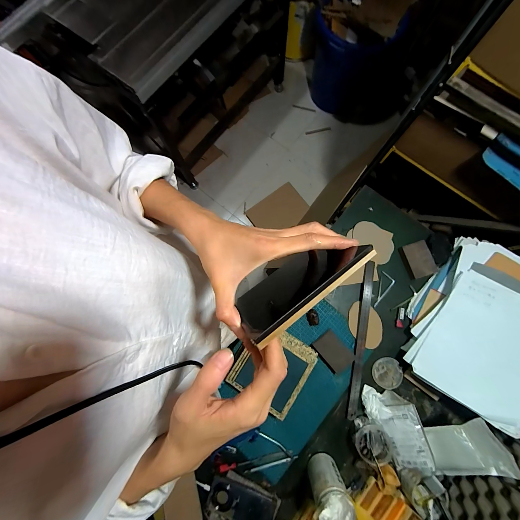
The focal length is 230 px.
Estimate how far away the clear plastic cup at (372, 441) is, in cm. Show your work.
Endpoints: (360, 415), (383, 465)
Actual size ≈ 13.6 cm
Size in pixels = √((383 - 360)² + (465 - 415)²) = 55 px
Depth = focal length · actual size / size in pixels = 230 · 13.6 / 55 = 56.9 cm
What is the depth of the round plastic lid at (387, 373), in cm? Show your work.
Endpoints: (387, 356), (387, 390)
Actual size ≈ 9.0 cm
Size in pixels = 390 - 356 = 34 px
Depth = focal length · actual size / size in pixels = 230 · 9.0 / 34 = 60.9 cm
